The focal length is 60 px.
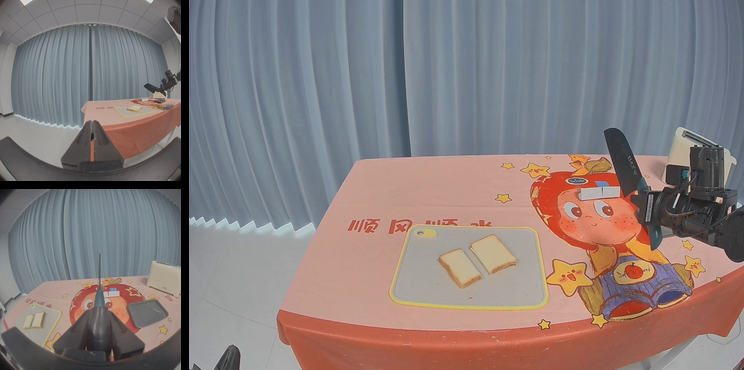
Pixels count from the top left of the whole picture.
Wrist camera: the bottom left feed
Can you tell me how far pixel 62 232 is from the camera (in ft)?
2.689

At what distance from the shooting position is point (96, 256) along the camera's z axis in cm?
91.3

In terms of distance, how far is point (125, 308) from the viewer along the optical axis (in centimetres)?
20.5

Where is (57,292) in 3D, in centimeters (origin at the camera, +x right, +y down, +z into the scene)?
(-22.1, 8.9, 38.5)

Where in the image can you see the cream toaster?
[167,277]

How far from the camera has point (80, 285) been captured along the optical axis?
44.1 cm

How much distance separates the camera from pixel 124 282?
1.252 ft

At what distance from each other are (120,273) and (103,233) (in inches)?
27.13

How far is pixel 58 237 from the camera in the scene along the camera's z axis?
844 millimetres

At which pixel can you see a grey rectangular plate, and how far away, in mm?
[147, 313], 148 mm

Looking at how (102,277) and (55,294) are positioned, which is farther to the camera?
(102,277)

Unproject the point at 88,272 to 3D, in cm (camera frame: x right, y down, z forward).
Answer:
(-4.1, -12.1, 108.1)

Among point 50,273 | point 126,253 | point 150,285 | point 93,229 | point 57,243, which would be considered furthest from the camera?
point 50,273

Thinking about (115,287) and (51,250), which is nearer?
(115,287)

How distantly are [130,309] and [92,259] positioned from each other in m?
0.880

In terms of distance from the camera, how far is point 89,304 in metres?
0.263

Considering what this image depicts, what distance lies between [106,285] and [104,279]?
10.1 cm

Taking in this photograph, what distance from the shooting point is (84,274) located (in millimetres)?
1071

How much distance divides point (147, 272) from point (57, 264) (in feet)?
5.473
